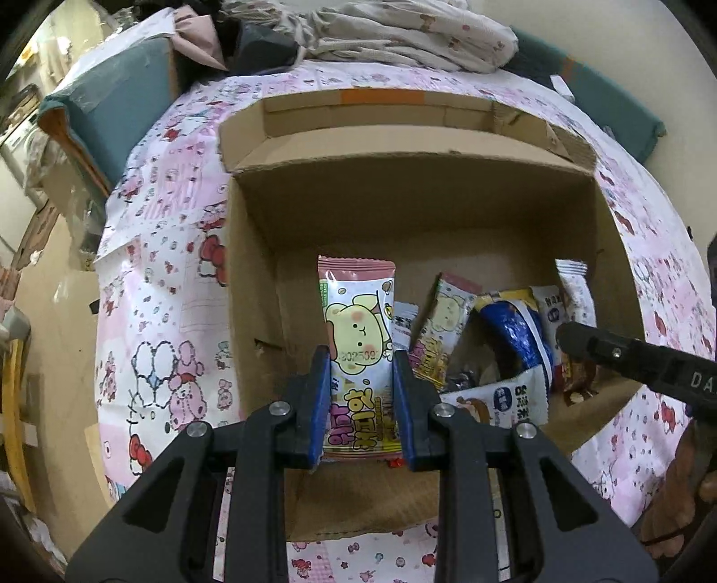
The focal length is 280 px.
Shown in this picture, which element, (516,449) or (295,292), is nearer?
(516,449)

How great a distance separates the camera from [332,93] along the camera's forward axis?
24.2 centimetres

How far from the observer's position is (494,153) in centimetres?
14.5

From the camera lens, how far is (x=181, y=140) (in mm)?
335

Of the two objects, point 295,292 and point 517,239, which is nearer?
point 295,292

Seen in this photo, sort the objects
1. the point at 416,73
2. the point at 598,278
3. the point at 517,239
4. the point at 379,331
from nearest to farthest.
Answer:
1. the point at 379,331
2. the point at 598,278
3. the point at 517,239
4. the point at 416,73

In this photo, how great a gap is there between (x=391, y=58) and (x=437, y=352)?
2.652 feet

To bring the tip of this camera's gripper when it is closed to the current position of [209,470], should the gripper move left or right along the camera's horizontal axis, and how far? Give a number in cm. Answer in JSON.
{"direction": "left", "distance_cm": 4.1}

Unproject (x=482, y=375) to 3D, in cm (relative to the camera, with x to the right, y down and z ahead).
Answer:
(9.8, 7.0, 19.8)

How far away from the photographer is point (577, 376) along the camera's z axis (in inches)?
4.49

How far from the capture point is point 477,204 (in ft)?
0.649

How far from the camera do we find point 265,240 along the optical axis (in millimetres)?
184

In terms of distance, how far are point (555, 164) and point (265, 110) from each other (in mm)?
278

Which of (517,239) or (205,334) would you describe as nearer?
(205,334)

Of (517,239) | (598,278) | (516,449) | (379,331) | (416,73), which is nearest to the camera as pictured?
(516,449)

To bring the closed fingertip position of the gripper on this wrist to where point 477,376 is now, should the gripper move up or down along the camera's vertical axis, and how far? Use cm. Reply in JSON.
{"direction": "down", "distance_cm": 3.6}

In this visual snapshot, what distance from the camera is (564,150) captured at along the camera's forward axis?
0.187 meters

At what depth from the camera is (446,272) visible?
226mm

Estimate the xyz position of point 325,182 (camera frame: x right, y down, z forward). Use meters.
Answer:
(-0.019, -0.058, 0.145)

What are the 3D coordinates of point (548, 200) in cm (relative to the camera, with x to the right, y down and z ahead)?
(16.9, -7.8, 19.7)

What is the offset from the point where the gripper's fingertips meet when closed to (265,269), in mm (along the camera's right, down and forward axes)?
(-63, -47, 46)

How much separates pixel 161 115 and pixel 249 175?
23.40 inches

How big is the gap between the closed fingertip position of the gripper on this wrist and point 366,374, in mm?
19

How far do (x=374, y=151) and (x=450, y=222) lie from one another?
0.114 metres

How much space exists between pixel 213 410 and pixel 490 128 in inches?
16.94

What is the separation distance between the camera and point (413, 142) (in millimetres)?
150

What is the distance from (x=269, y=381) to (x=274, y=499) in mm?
94
